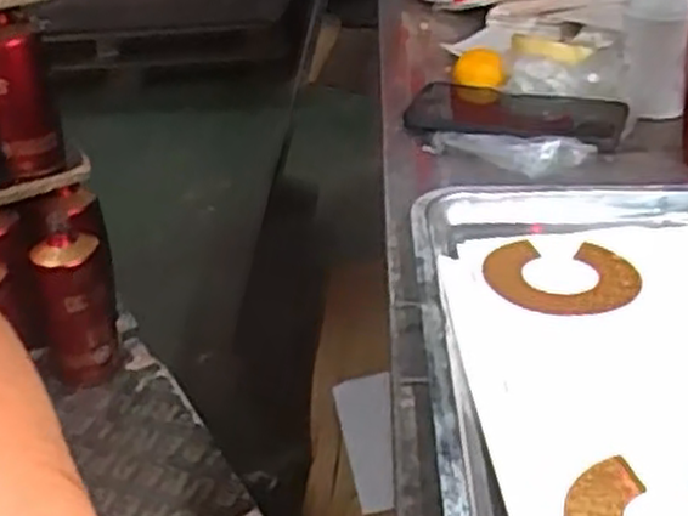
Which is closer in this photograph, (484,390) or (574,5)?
(484,390)

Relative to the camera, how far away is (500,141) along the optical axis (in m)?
0.715

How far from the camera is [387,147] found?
28.98 inches

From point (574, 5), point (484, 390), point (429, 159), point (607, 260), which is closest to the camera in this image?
point (484, 390)

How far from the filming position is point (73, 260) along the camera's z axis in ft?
3.413

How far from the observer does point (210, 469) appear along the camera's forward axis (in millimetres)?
961

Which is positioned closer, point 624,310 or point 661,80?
point 624,310

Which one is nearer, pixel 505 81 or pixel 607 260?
pixel 607 260

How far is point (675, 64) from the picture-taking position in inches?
28.74

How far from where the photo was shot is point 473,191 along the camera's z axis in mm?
610

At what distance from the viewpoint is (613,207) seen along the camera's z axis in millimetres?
604

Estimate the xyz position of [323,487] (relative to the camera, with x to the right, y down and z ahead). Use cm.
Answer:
(-2.8, 29.8, 126.6)

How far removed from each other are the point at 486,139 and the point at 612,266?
198 millimetres

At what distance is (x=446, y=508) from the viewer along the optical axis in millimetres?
378

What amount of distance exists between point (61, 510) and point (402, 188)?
1.368ft

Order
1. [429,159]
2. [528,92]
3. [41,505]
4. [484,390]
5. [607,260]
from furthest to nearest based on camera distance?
1. [528,92]
2. [429,159]
3. [607,260]
4. [484,390]
5. [41,505]

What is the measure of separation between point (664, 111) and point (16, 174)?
28.41 inches

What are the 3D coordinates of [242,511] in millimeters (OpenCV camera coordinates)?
(-98, 239, 914)

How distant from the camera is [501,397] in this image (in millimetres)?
466

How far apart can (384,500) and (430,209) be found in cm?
69.8

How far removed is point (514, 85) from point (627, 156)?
11.8 centimetres

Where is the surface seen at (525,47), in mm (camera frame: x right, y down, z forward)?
(154, -179, 793)

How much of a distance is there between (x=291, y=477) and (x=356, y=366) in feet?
0.718
